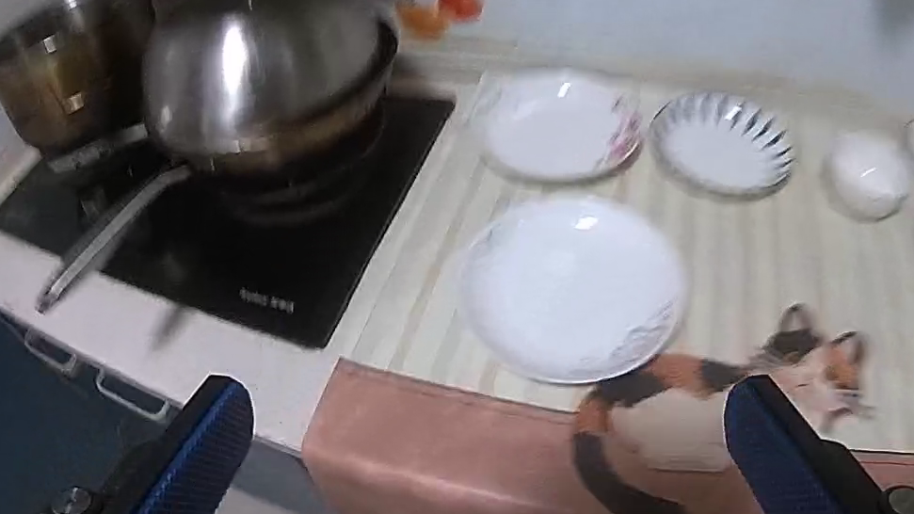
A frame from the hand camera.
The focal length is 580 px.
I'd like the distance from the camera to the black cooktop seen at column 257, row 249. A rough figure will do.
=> I'd say 62 cm.
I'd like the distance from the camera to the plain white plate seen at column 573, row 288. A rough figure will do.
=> I'd say 56 cm.
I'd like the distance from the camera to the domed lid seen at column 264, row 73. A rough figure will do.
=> I'd say 54 cm.
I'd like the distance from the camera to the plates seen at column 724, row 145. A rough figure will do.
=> I'd say 69 cm.
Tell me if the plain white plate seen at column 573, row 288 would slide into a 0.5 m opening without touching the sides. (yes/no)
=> Yes
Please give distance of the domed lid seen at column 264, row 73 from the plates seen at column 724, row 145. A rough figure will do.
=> Somewhere around 55 cm.
